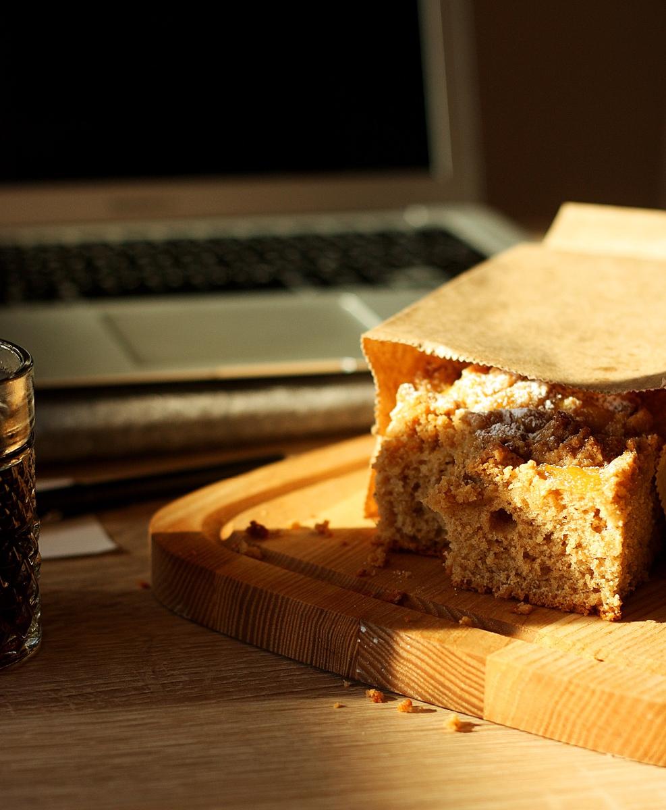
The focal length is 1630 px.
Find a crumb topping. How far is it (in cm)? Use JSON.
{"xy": [528, 416], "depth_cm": 53.1}
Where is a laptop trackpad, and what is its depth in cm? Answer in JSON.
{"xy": [240, 331], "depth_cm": 72.0}
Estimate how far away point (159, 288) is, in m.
0.78
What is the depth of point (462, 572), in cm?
52.5
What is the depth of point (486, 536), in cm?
51.9
